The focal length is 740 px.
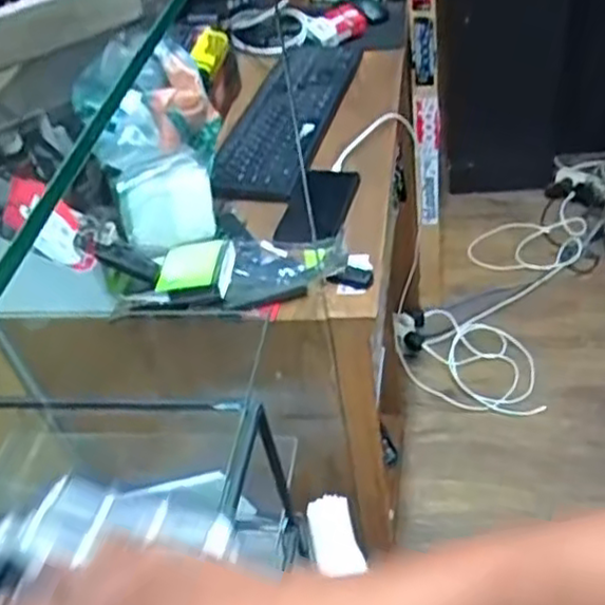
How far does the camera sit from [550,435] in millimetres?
1598

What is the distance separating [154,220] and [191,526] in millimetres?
475

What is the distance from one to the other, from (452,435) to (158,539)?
1.19 m

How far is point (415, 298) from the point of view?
6.173 ft

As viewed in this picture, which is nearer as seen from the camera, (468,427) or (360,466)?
(360,466)

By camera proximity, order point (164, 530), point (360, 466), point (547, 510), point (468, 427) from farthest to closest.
point (468, 427)
point (547, 510)
point (360, 466)
point (164, 530)

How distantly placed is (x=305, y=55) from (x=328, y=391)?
66.2cm

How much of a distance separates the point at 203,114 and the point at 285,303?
0.891 feet

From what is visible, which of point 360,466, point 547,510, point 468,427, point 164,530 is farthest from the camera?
point 468,427

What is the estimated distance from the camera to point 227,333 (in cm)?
86.1

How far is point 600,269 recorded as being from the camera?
201.2cm

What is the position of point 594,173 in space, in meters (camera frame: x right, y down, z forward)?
(0.921, -0.400, 2.309)

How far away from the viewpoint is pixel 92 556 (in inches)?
18.79

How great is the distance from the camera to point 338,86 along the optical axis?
4.165 ft

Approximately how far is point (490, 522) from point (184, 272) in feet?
3.07

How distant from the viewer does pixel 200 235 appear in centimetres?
90.6

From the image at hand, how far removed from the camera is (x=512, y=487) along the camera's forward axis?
58.71 inches

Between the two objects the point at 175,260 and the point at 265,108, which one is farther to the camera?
the point at 265,108

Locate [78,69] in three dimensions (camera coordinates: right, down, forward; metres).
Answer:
(-0.261, -0.270, 0.973)

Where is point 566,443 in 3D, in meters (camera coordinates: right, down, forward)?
(0.589, 0.315, 1.567)

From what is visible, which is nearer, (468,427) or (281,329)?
(281,329)

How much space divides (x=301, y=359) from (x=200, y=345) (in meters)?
0.12

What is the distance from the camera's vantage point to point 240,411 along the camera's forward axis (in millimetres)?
578
